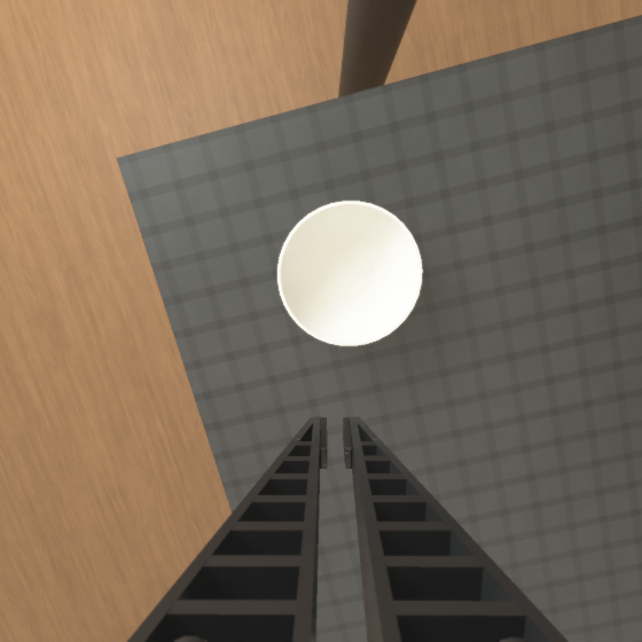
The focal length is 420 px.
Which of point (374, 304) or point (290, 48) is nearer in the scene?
point (374, 304)

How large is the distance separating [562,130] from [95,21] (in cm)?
127.4

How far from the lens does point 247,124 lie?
446 mm

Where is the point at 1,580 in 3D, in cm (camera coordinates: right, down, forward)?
(-113.5, 92.3, 148.8)

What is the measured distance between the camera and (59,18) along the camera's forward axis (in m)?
1.142

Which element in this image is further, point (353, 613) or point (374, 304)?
point (353, 613)

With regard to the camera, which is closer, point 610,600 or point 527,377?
point 527,377

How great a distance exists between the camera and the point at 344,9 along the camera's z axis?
1133 millimetres

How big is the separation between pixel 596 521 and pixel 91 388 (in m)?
1.360

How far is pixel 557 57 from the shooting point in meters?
0.432

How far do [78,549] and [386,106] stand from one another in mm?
1712

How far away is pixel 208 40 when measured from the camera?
3.772ft

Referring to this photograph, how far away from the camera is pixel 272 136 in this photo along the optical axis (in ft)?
1.472

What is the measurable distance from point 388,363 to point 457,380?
0.086m

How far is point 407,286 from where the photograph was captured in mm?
450

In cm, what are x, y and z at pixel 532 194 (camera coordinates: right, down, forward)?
(23.1, -13.9, 45.8)

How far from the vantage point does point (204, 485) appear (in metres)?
1.410
